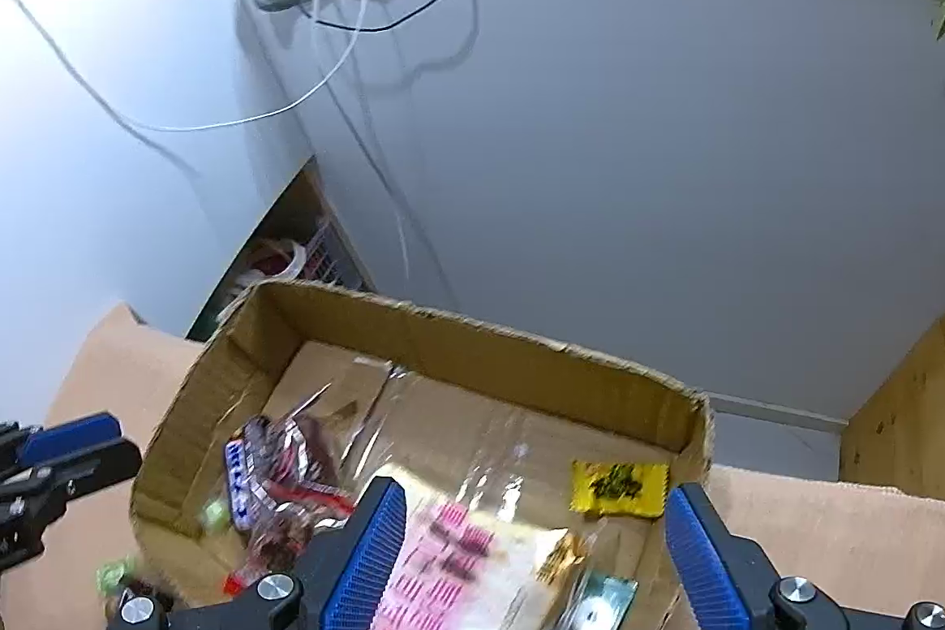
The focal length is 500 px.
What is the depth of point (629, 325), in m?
0.821
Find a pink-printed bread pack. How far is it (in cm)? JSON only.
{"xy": [464, 588], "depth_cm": 18.3}
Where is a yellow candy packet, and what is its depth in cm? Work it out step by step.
Pixel: (620, 489)
Edges: (618, 516), (621, 463)
Span in pixels = √((621 - 618)² + (516 - 463)²) = 53 px
Physical span ≈ 2.5 cm
Distance from the camera = focal length × physical span / span in pixels = 500 × 2.5 / 53 = 23.6 cm
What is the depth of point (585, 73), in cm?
45.7
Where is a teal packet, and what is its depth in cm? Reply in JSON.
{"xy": [598, 619], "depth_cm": 19.3}
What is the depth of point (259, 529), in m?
0.193
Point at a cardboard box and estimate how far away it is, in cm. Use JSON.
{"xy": [446, 343], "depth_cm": 23.9}
